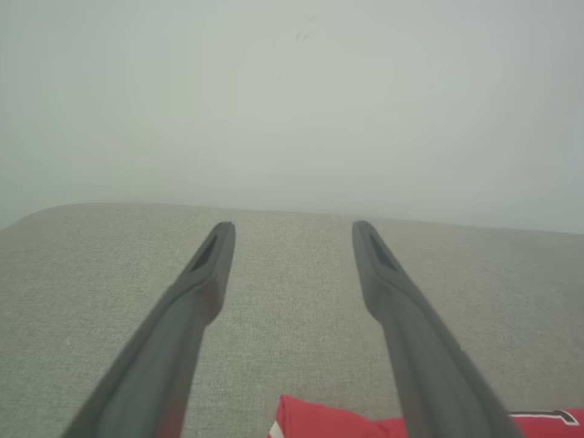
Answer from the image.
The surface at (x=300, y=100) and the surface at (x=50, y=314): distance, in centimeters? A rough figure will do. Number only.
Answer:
48
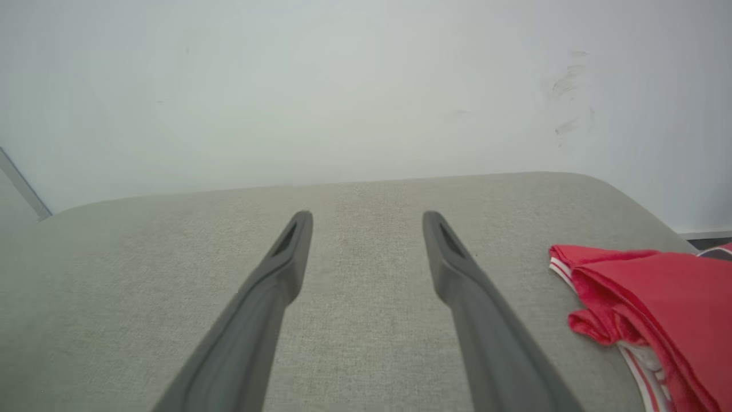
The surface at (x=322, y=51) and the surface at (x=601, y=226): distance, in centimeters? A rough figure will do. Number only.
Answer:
54
